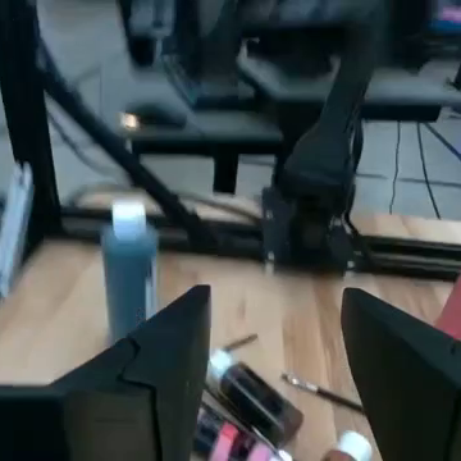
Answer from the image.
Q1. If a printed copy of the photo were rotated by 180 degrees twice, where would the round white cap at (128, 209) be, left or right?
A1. Left

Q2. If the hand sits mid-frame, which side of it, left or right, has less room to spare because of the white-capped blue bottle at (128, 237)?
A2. Left

